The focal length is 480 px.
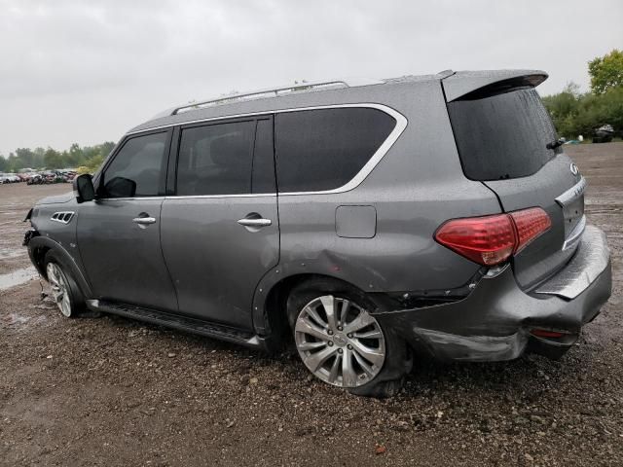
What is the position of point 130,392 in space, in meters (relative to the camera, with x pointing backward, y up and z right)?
(-3.26, -1.09, -1.24)

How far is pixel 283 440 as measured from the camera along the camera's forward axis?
262 centimetres

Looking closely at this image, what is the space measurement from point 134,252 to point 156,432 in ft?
4.84

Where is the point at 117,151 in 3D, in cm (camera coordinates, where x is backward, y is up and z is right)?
(-407, 70, -166)

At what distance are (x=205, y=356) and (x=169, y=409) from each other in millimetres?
702

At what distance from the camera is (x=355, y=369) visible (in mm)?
2912

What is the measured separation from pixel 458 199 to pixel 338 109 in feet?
3.01

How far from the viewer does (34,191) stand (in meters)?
35.7

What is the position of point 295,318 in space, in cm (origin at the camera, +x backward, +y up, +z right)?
(-301, -54, -10)

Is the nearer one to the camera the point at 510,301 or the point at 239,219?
the point at 510,301

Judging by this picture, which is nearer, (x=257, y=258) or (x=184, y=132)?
(x=257, y=258)

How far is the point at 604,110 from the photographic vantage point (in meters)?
51.2

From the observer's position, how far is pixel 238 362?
140 inches

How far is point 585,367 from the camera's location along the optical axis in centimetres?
306

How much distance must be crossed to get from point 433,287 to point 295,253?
2.74ft

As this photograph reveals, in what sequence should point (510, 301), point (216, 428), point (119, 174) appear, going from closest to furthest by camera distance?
point (510, 301) < point (216, 428) < point (119, 174)

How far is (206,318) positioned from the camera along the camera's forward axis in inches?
136

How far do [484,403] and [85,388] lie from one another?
2.69 metres

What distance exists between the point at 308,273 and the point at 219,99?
1507mm

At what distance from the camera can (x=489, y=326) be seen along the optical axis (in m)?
2.35

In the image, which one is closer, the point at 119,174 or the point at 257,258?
the point at 257,258

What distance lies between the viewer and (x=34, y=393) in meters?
3.39

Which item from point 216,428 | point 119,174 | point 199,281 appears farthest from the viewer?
point 119,174
